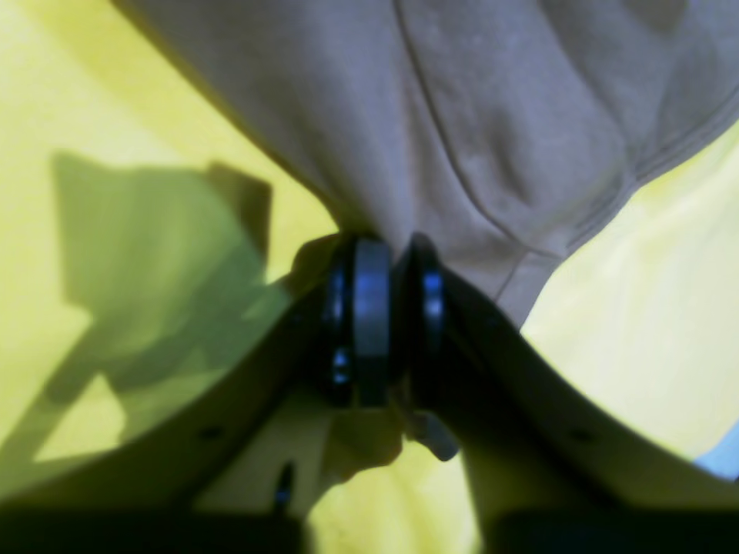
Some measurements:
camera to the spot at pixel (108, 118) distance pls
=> 8.2 cm
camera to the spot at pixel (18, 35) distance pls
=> 7.6 cm
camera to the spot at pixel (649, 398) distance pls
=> 22.0 cm
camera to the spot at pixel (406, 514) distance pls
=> 17.6 cm
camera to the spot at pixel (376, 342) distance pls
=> 8.6 cm
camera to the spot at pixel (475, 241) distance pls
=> 12.4 cm
